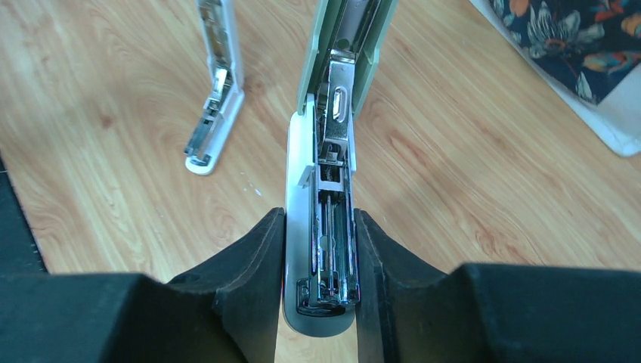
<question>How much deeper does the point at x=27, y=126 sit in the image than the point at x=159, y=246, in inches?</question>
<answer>2.0 inches</answer>
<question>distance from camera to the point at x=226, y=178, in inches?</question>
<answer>13.2 inches</answer>
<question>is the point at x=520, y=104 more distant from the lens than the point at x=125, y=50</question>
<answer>nope</answer>
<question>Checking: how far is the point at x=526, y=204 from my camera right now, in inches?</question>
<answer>12.2 inches</answer>
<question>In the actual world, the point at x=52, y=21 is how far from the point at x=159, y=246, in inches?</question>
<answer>13.5 inches</answer>
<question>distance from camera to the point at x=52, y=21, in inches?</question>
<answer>16.4 inches</answer>
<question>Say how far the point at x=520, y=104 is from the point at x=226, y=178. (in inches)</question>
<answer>12.6 inches</answer>
